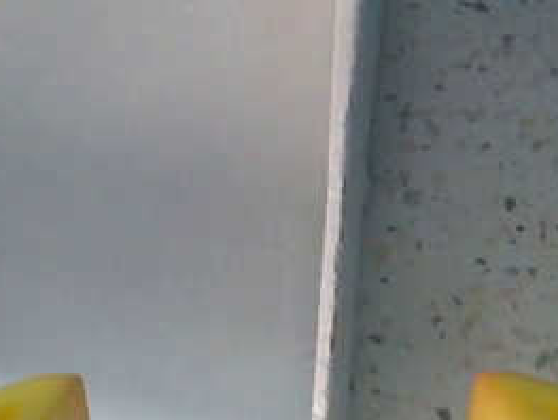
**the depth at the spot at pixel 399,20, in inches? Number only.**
6

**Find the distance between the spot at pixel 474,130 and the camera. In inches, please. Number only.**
6

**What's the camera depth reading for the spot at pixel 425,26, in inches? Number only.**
6

